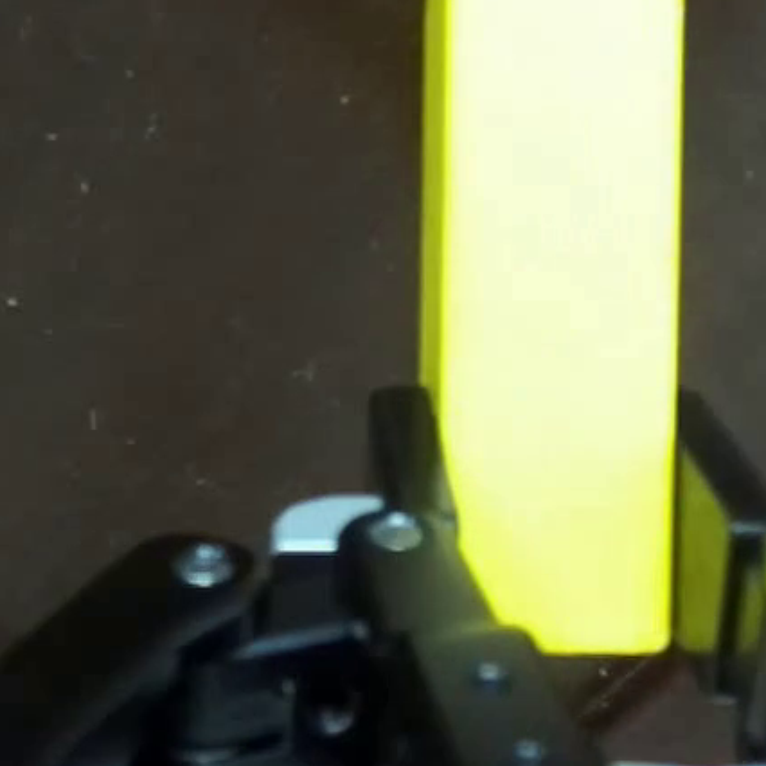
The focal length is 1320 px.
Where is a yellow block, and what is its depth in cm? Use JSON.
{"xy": [549, 299], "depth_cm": 15.0}
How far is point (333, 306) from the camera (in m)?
0.238
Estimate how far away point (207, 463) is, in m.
0.258
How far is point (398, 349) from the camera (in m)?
0.242
